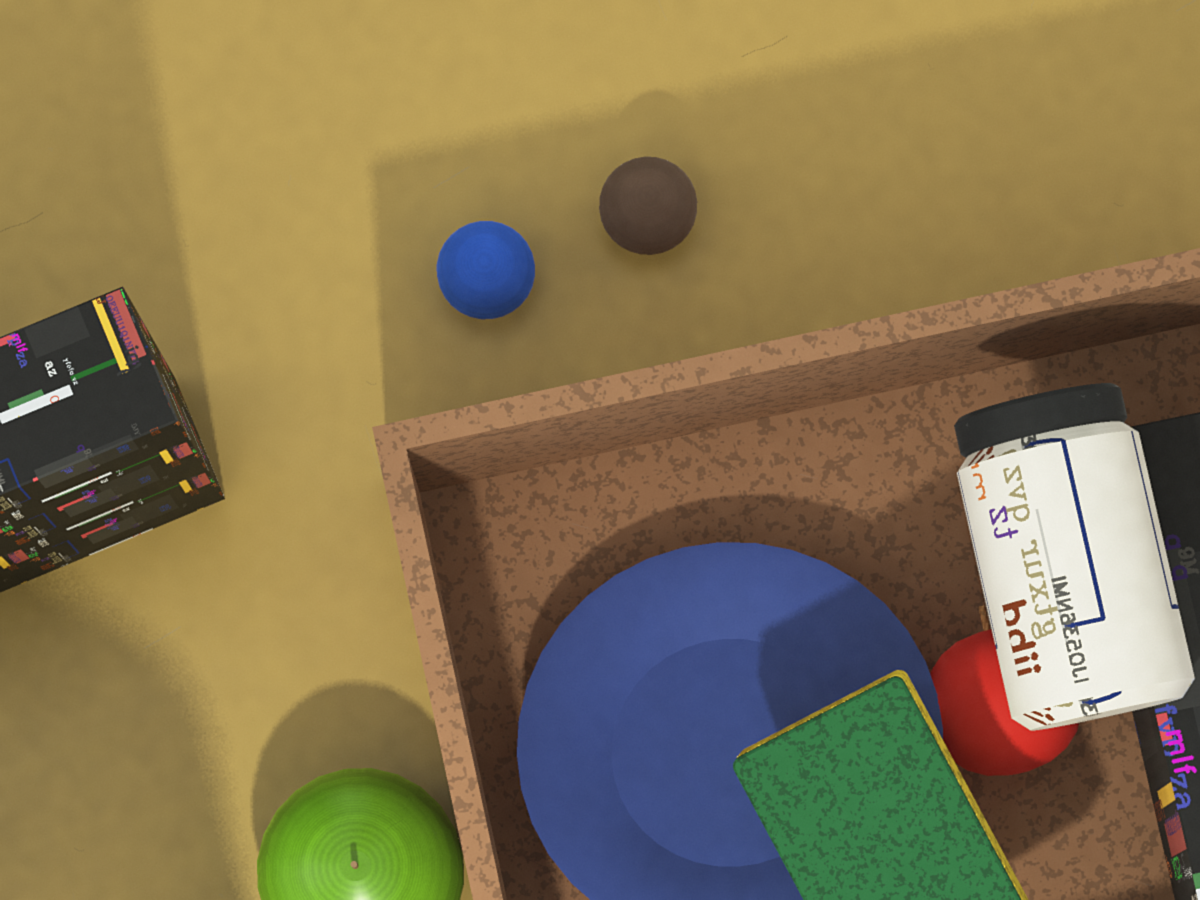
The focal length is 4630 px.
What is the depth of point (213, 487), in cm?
183.9
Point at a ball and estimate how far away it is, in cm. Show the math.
Location: (485, 270)
Edges: (437, 270), (534, 270)
Apparent span = 534 − 437 = 97 px
True span ≈ 3.9 cm
Distance = focal length × true span ÷ apparent span = 4630 × 3.9 ÷ 97 = 186.2 cm
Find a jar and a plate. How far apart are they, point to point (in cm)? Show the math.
Jar: at (1071, 557), depth ≈ 173.3 cm
Plate: at (686, 710), depth ≈ 183.2 cm
Gap across the image ≈ 15.5 cm
Depth gap = 183.2 − 173.3 = 9.9 cm
Total distance = √(gap across the image² + depth gap²) = √(15.5² + 9.9²) = 18.4 cm
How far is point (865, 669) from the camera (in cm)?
182.6
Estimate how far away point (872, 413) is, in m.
1.878
